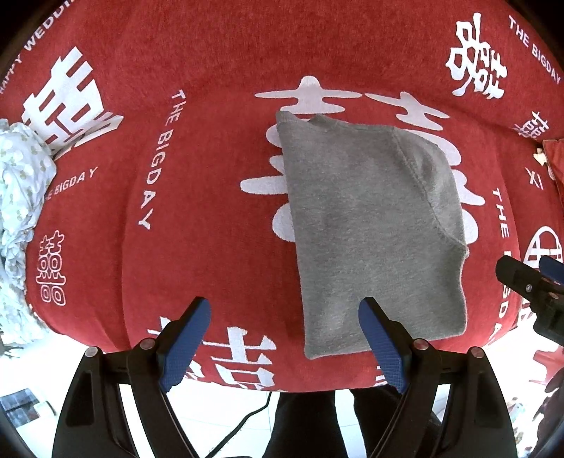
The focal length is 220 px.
Distance of pixel (271, 339) from the lens? Use cm. No need to be exact.
22

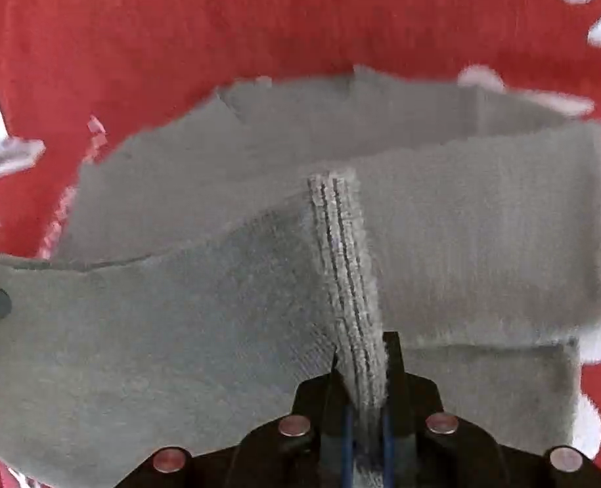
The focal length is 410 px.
Distance of pixel (341, 257) from the lens? Use cm. No need to be exact.
11

